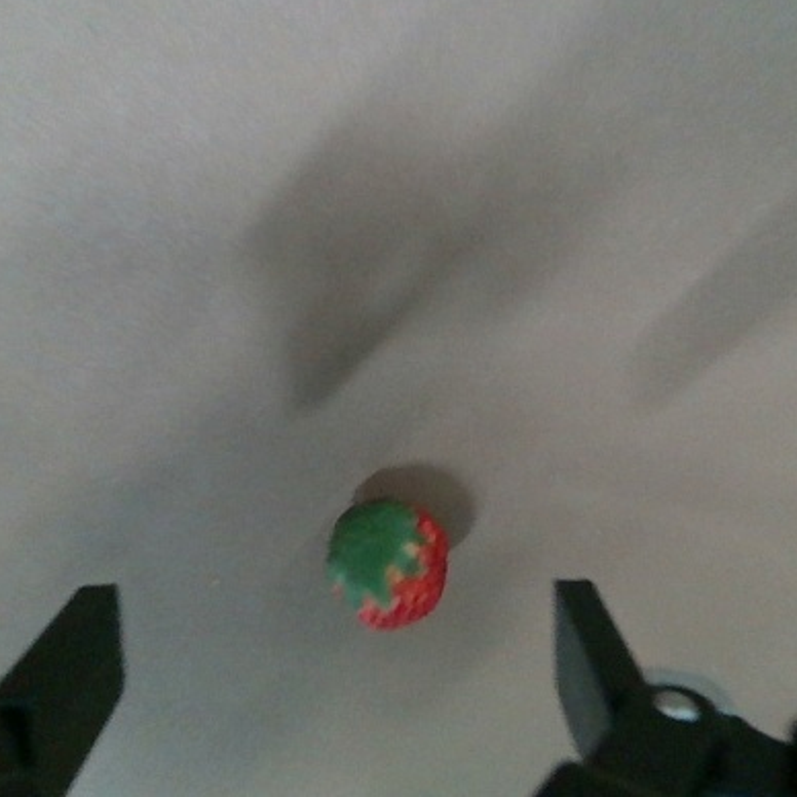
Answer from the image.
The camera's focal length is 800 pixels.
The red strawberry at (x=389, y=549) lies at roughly 7.8 inches from the camera.
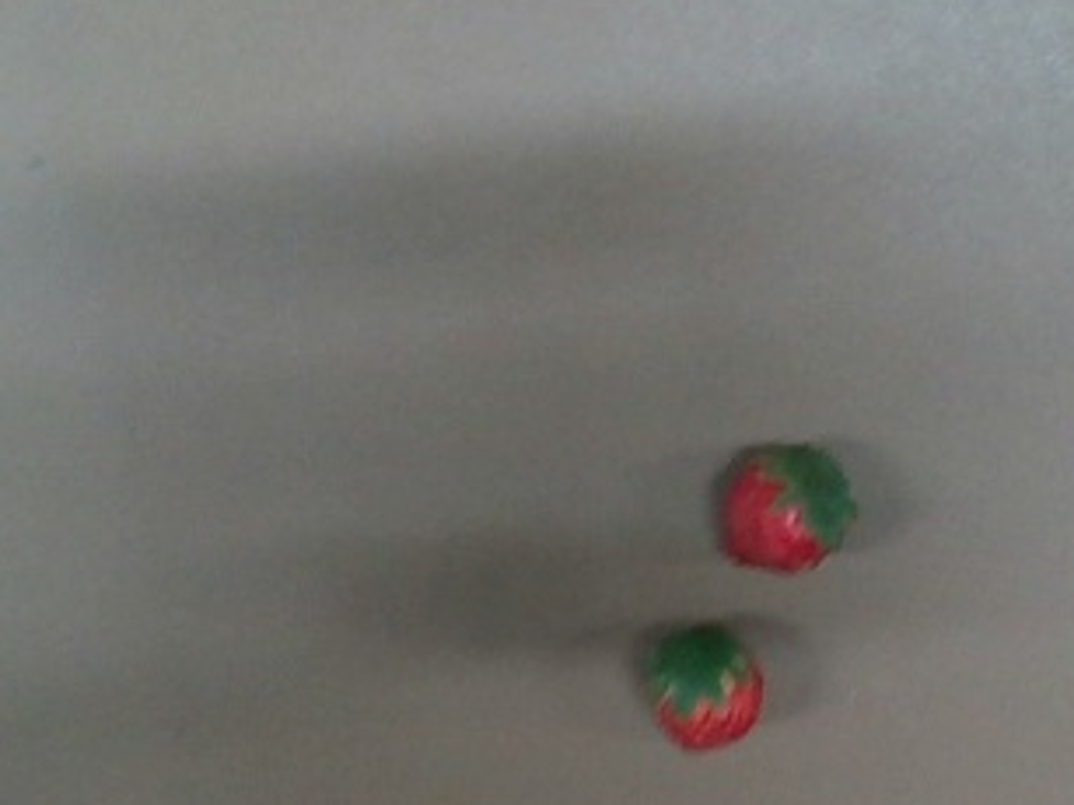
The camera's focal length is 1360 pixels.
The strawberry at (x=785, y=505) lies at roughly 13.7 inches from the camera.
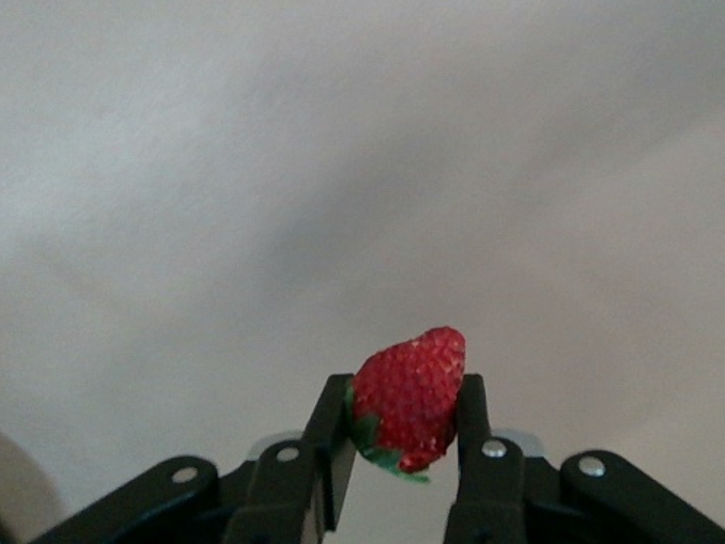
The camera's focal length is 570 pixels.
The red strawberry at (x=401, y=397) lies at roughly 5.5 inches from the camera.
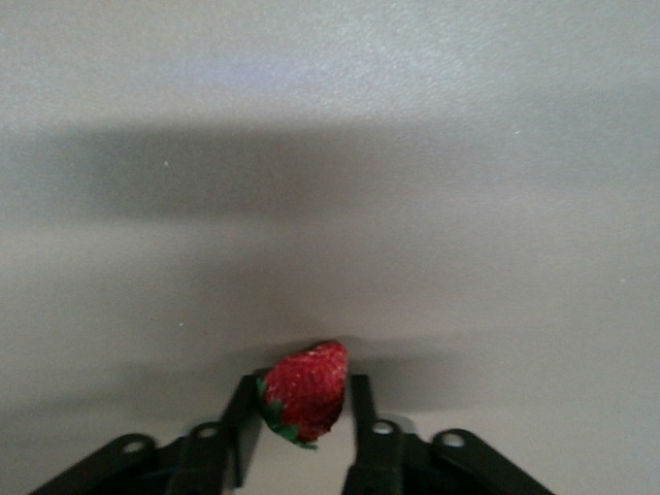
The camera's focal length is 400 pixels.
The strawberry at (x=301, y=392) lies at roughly 5.2 inches from the camera.
